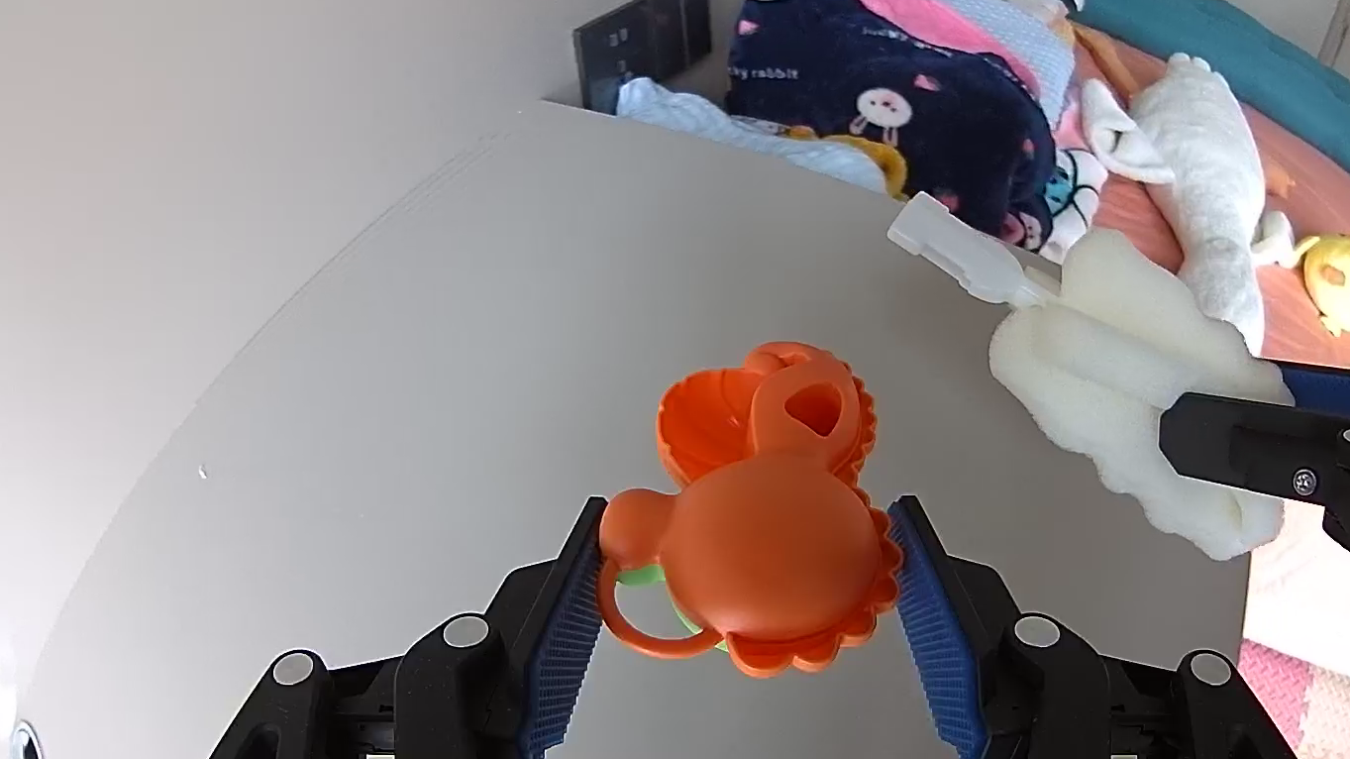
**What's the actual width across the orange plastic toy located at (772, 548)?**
0.045 meters

